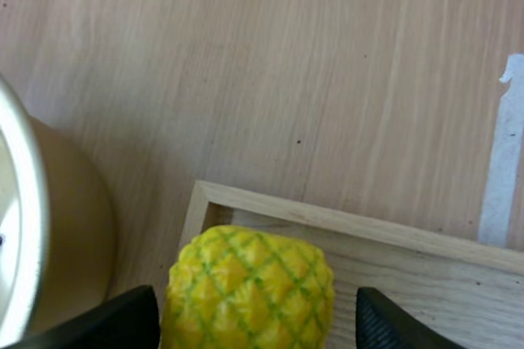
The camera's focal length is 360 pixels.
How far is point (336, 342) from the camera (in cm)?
15.3
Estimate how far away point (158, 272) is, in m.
0.18
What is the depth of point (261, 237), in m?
0.11
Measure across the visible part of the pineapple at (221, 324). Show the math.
True span ≈ 5.4 cm
Endpoints: (161, 322), (331, 328)
Apparent span = sqrt((331 - 161)^2 + (328 - 322)^2) = 170 px
